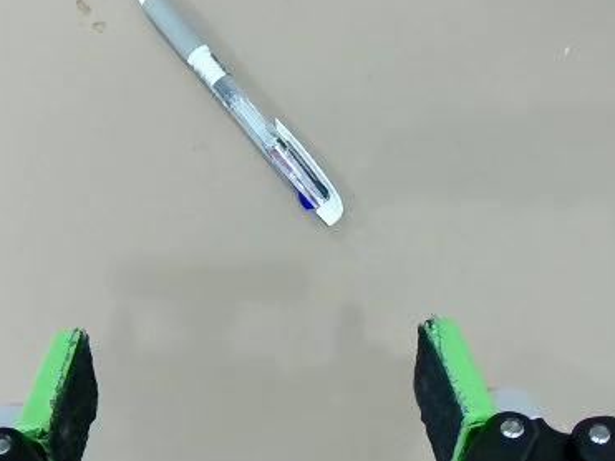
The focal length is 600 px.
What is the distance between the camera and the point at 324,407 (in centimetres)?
24.4

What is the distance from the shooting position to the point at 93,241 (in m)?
0.25

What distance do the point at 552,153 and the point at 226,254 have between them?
0.14 m

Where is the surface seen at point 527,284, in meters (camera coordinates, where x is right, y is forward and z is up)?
(0.093, 0.243, -0.024)

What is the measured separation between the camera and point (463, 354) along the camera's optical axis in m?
0.13

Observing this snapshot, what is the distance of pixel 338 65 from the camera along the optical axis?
0.25 meters

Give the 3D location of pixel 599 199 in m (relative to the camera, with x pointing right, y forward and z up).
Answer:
(0.128, 0.242, 0.011)

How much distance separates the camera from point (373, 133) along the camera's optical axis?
0.25 metres

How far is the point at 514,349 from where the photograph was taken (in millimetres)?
242

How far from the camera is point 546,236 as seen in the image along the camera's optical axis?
0.24 meters

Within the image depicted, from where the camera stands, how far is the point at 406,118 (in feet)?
0.81

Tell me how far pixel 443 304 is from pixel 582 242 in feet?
0.22

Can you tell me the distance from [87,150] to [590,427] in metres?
0.22

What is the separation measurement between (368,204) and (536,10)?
11.7cm

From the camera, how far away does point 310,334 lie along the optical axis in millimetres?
245

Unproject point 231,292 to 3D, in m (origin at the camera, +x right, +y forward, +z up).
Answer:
(-0.031, 0.246, -0.026)

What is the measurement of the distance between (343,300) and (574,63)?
14.5 centimetres

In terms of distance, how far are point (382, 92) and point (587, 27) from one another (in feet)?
0.34
